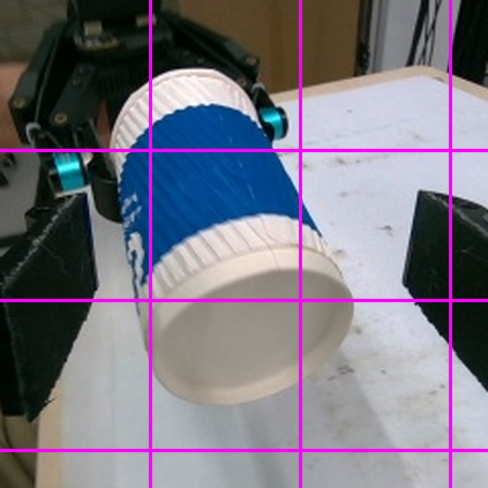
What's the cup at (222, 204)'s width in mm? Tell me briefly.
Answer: Roughly 51 mm.
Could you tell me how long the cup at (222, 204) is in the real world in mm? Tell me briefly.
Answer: Somewhere around 110 mm.
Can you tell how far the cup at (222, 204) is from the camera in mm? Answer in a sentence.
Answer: The depth is 113 mm.
